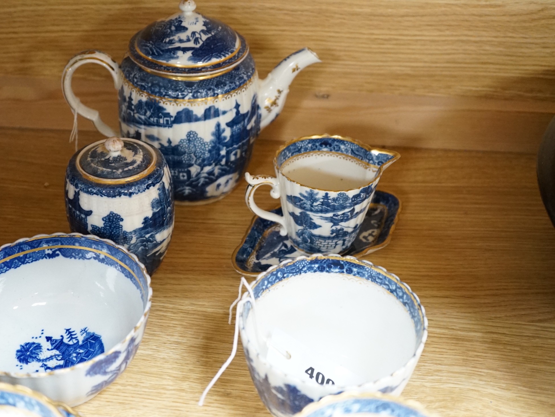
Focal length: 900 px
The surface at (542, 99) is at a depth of 82 cm.
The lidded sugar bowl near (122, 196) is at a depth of 64 cm.
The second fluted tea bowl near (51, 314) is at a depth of 67 cm.
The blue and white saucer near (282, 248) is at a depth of 72 cm.
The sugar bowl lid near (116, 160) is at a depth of 65 cm.
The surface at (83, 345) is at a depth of 65 cm.
